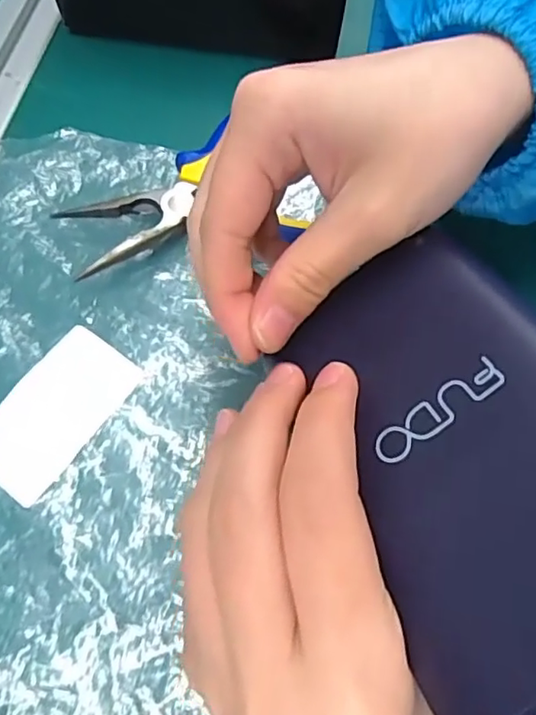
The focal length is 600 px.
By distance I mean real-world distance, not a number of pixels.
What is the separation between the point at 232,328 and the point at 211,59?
0.728 feet

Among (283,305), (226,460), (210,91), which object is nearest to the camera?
(226,460)

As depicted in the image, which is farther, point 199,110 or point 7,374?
point 199,110

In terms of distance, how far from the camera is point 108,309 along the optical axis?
0.272 metres

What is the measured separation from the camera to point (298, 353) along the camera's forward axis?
0.180 m

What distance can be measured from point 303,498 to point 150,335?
14.9 cm

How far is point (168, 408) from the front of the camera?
0.260m

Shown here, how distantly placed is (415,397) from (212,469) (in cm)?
5.6

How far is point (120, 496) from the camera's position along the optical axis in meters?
0.248

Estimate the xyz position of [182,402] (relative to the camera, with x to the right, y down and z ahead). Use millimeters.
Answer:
(-37, 18, 261)

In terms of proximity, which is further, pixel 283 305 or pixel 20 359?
pixel 20 359

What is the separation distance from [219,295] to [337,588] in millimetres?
85

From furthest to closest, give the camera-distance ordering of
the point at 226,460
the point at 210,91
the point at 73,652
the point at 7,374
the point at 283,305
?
the point at 210,91
the point at 7,374
the point at 73,652
the point at 283,305
the point at 226,460

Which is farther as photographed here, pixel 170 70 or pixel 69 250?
pixel 170 70

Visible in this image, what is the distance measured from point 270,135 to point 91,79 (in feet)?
0.735

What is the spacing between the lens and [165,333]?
0.882ft

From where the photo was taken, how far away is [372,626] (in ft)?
0.421

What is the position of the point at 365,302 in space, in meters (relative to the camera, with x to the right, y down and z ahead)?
(0.028, -0.017, 0.174)

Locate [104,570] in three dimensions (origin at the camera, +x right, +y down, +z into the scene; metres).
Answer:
(-0.063, 0.080, 0.239)

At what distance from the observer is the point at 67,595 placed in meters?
0.236

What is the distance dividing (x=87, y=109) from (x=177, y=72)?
0.184ft

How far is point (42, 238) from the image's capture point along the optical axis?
28.3 centimetres

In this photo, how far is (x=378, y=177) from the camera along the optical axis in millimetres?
162
